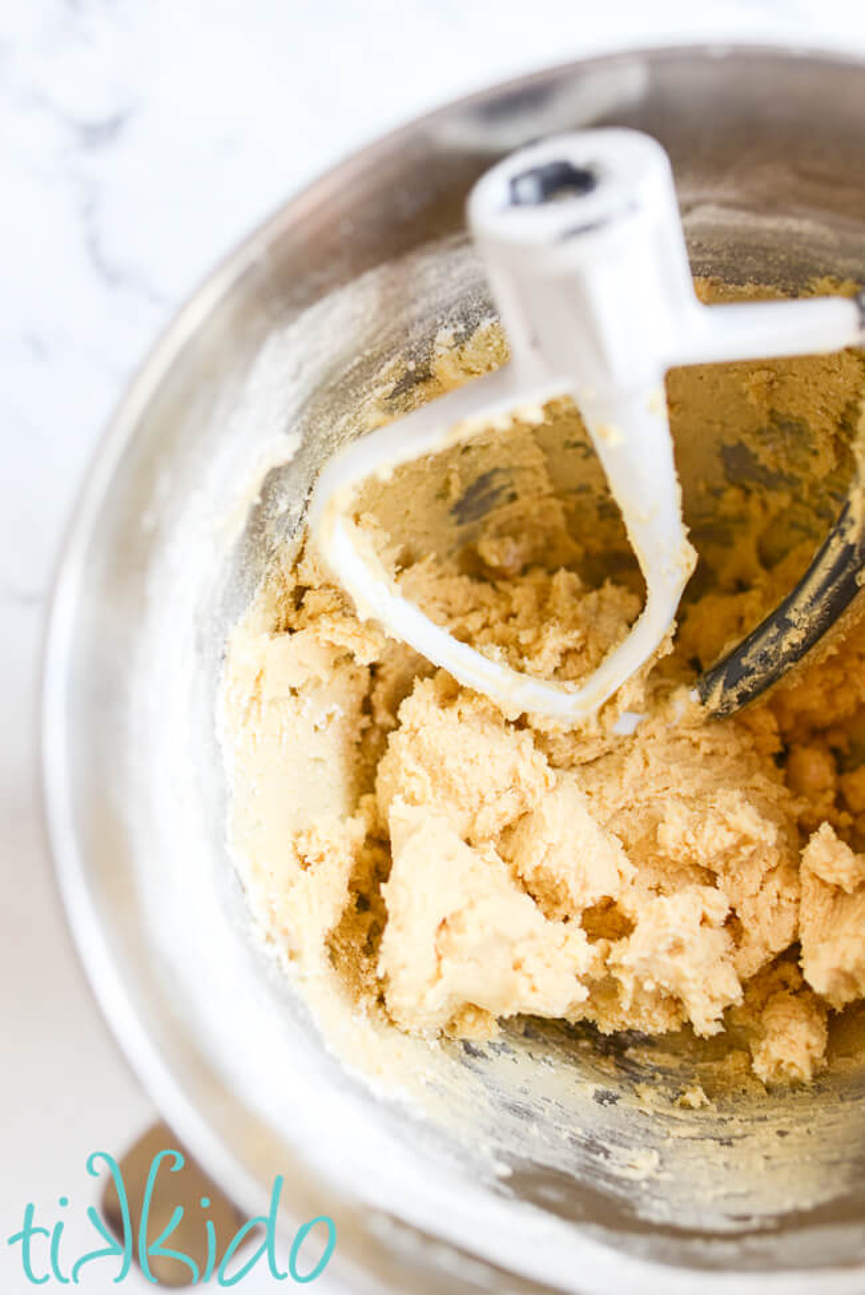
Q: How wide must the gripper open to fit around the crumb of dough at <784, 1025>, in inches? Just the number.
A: 0.8
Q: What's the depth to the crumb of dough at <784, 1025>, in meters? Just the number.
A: 0.422
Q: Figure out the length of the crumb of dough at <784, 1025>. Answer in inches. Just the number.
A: 1.2
